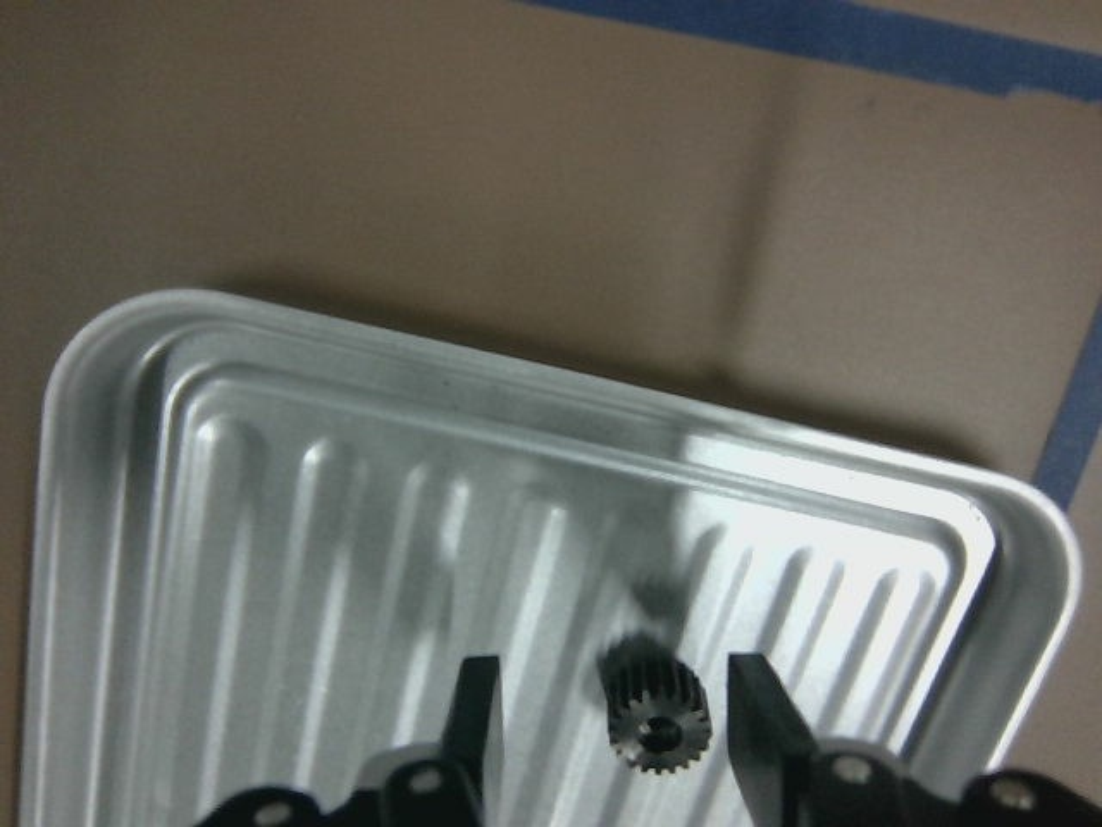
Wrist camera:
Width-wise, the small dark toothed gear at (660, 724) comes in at 1.9 centimetres.
